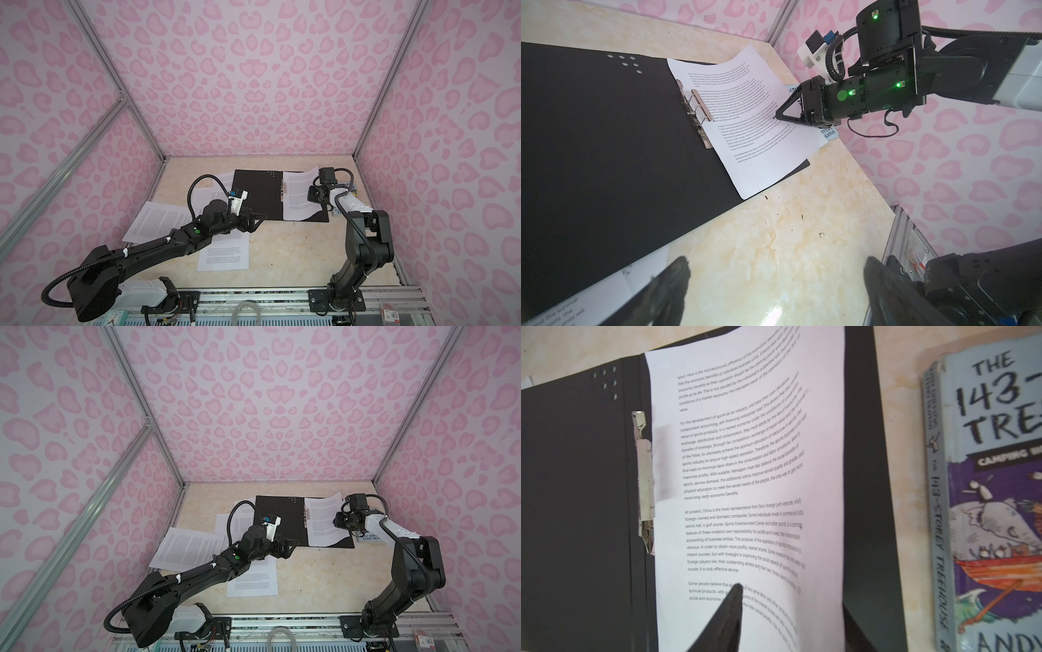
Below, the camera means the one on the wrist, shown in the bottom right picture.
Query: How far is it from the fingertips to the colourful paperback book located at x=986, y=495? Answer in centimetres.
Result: 13.7 cm
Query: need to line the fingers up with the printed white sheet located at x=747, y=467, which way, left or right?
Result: left
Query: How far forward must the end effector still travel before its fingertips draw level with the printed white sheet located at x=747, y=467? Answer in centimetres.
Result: 9.5 cm
